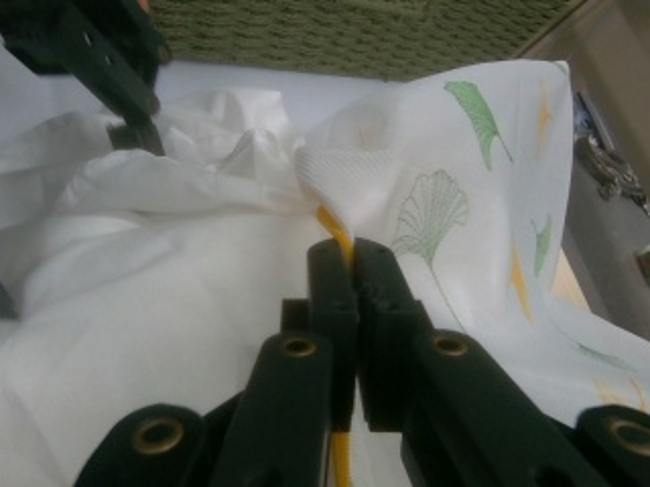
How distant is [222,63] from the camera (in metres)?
0.332

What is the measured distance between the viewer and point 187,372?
0.621ft

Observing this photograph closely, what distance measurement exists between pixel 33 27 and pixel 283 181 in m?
0.106

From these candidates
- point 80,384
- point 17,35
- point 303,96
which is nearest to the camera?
point 17,35

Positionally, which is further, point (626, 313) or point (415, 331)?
point (626, 313)

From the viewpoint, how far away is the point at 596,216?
1733 mm

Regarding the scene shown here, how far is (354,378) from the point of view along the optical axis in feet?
0.263

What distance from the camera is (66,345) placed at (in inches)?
6.99

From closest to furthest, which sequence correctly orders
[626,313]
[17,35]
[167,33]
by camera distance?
[17,35] → [167,33] → [626,313]

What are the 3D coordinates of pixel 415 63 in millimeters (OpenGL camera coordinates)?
(83, 165, -409)

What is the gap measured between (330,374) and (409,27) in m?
0.364

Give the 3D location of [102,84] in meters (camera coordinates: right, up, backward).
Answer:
(-0.082, 0.059, -0.159)

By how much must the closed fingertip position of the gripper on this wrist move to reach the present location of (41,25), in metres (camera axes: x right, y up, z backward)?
(-0.091, 0.074, -0.018)

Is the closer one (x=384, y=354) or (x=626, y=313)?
(x=384, y=354)

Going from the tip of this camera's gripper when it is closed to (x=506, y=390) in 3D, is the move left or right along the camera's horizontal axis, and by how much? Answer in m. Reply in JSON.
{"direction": "right", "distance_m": 0.021}

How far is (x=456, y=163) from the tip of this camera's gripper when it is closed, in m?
0.102

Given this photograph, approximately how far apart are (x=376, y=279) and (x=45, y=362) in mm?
155

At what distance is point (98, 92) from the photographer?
162 millimetres

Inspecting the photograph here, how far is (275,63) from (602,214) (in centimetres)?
179.6

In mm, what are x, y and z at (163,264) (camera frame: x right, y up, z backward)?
(-73, -10, -197)

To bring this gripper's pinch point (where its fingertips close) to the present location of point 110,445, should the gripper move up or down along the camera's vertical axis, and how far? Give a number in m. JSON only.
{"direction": "down", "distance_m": 0.018}

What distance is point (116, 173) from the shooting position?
0.648 feet

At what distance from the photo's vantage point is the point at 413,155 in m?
0.179

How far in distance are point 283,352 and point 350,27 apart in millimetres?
329

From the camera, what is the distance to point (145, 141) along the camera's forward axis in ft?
0.651

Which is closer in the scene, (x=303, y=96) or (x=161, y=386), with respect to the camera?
(x=161, y=386)
